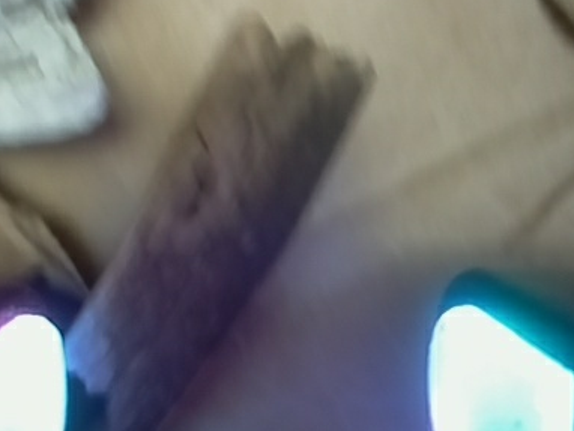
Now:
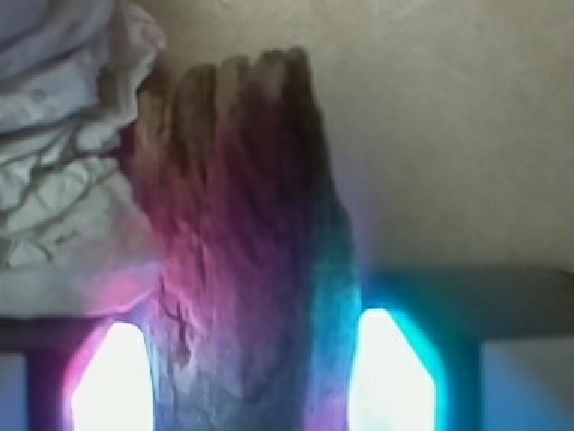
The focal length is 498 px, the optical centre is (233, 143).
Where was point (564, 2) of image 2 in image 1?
out of view
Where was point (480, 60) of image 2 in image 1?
out of view
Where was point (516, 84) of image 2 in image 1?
out of view
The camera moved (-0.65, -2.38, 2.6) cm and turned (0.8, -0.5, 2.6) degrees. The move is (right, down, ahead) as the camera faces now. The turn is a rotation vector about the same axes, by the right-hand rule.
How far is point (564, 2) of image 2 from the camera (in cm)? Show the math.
Match in image 1: out of view, so can't triangulate
Depth ≈ 5.2 cm
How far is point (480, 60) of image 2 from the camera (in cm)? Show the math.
Match in image 1: out of view, so can't triangulate
Depth ≈ 5.1 cm
